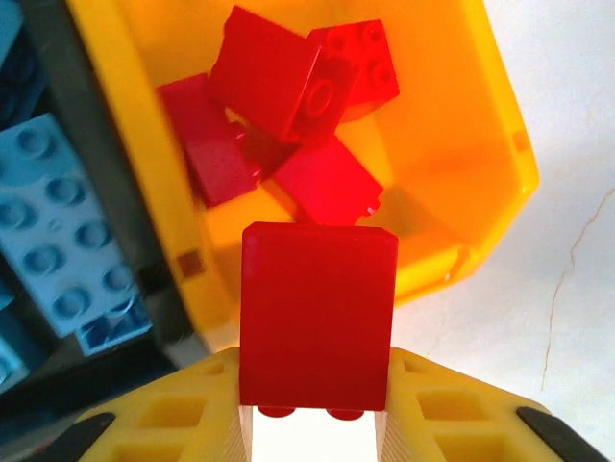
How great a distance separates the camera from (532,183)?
0.129 metres

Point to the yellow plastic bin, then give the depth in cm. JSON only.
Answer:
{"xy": [480, 144], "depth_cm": 13.6}

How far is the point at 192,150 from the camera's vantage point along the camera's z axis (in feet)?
0.451

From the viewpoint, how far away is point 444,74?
0.139m

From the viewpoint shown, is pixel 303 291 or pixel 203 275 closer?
pixel 303 291

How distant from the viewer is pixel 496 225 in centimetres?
14.4

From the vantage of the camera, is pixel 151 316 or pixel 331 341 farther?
pixel 151 316

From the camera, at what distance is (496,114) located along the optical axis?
12.6 centimetres

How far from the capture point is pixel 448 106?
0.471 feet

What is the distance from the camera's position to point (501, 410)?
6.3 centimetres

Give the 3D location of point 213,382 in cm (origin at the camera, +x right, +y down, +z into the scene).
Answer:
(-1.9, 3.0, 7.5)

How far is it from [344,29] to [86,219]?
11.6cm

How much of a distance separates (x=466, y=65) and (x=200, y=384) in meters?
0.128

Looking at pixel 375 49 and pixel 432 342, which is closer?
pixel 375 49

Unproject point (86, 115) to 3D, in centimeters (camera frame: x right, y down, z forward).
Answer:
(-5.4, -2.8, 9.1)

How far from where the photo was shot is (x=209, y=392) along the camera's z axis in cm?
7.1

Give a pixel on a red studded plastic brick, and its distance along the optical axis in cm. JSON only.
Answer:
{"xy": [317, 319], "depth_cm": 7.5}

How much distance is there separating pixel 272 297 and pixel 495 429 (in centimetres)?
4.3
